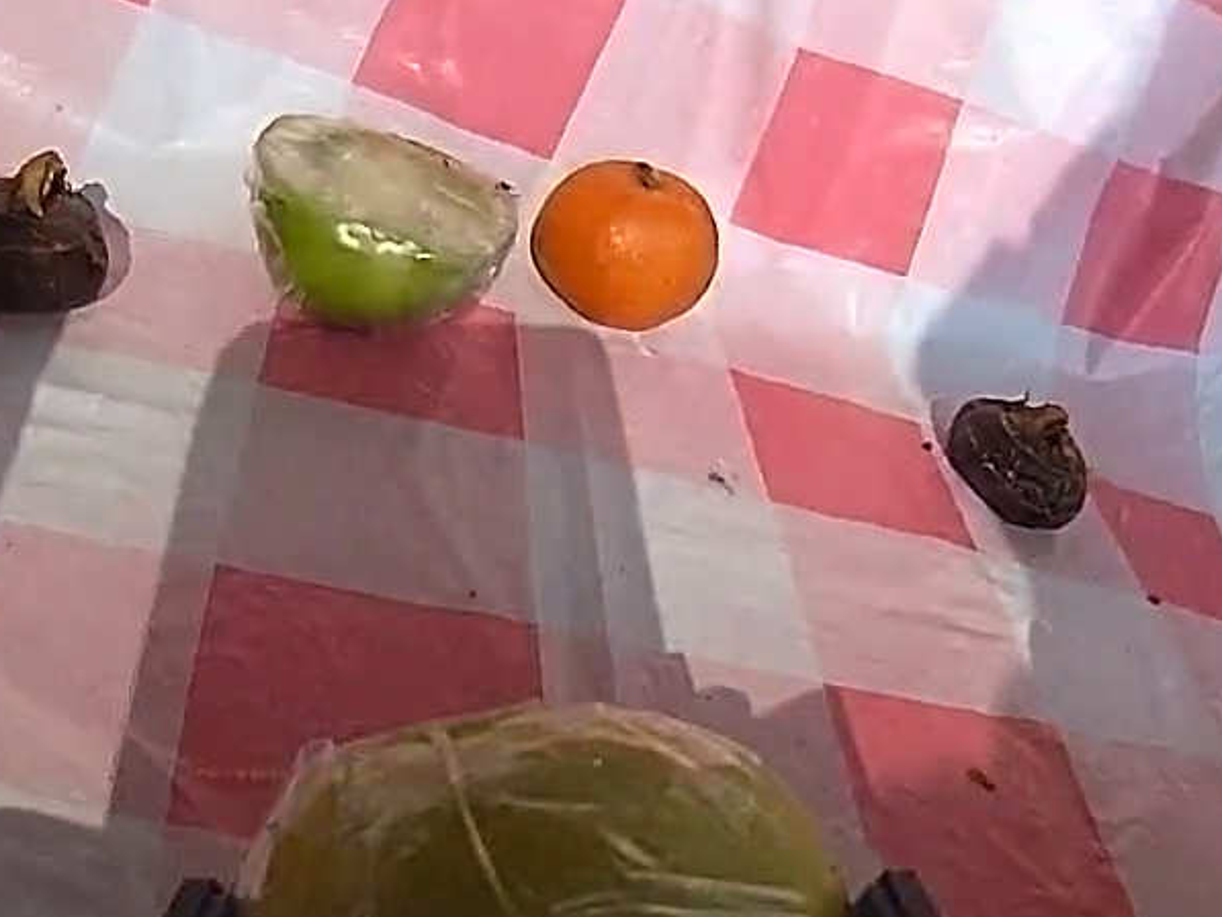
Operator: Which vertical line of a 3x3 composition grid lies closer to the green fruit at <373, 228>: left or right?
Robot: left
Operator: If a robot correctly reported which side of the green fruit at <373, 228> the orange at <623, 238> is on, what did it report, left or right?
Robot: right
